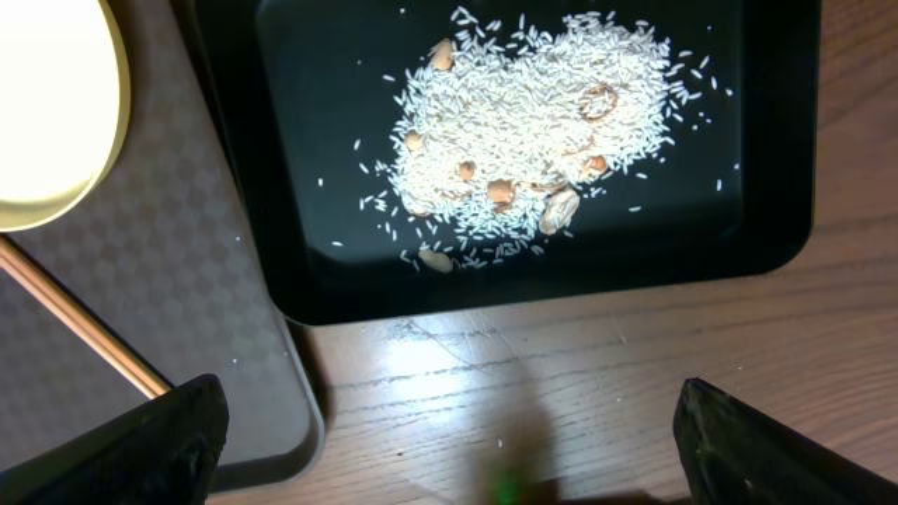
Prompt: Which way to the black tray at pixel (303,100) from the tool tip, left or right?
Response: Left!

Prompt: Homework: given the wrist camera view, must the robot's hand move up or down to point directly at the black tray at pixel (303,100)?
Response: Up in the wrist-cam view.

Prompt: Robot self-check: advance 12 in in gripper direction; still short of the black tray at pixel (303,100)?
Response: no

